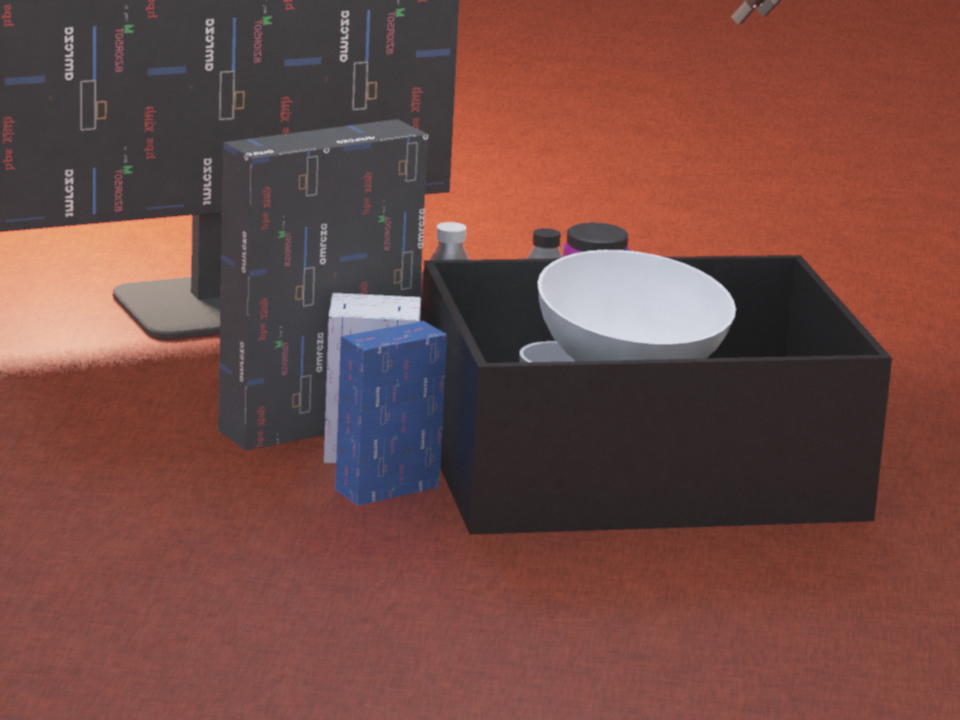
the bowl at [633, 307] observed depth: 2.89 meters.
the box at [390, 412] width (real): 0.10 meters.
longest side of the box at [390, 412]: 0.17 meters.
